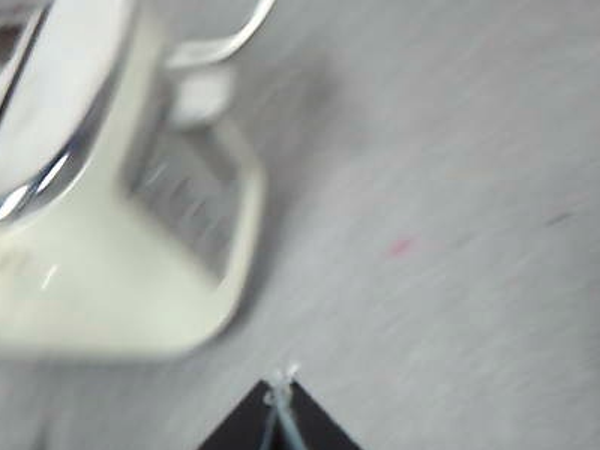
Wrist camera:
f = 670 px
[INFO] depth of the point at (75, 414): 41.9 centimetres
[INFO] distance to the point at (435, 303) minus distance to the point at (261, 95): -12.3 centimetres
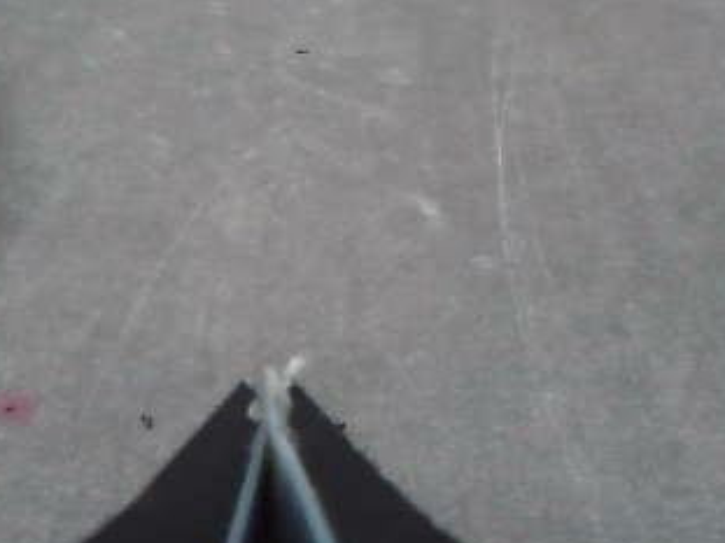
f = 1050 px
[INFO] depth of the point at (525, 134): 44.0 centimetres
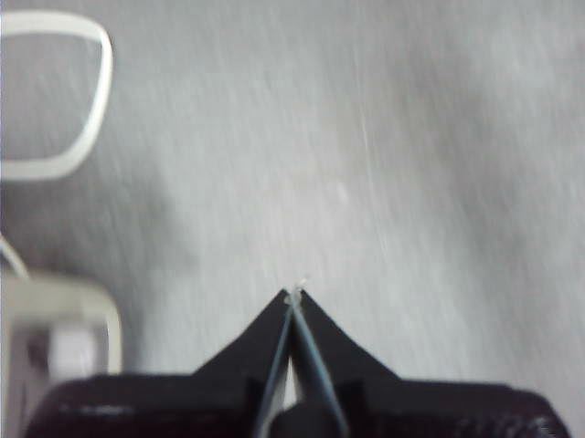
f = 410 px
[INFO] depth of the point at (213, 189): 39.5 centimetres
